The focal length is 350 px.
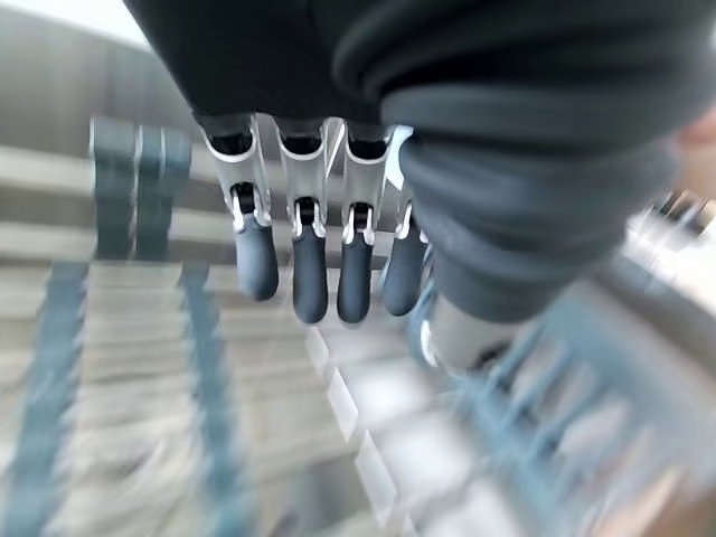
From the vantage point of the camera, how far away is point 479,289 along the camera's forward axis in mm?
67

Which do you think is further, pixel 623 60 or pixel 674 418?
pixel 674 418

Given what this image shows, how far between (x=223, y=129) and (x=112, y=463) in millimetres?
113

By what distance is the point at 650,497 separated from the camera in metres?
0.117

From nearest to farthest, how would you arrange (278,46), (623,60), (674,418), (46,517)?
1. (623,60)
2. (278,46)
3. (46,517)
4. (674,418)

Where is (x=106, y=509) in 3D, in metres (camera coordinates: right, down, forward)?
(-0.076, 0.065, 0.103)

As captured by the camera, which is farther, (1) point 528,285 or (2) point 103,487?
(2) point 103,487

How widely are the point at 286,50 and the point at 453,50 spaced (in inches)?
1.32

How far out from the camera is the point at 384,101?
6.3 centimetres

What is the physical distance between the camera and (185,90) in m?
0.078

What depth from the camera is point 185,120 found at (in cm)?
26.4

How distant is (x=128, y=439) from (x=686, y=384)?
0.683 feet

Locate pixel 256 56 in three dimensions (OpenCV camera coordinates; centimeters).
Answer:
(-2.0, -4.4, 6.6)

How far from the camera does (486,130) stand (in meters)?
0.052

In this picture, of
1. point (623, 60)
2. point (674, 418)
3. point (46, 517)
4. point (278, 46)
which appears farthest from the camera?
point (674, 418)

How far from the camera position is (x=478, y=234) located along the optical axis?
0.062 metres

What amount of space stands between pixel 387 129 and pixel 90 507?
0.490ft

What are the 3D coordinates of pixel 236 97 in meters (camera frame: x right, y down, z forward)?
(-0.029, -0.043, 0.079)

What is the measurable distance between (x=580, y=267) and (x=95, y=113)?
0.998 feet

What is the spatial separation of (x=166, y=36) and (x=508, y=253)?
71mm

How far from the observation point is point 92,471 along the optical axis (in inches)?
4.32

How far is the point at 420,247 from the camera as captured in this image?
12.8cm
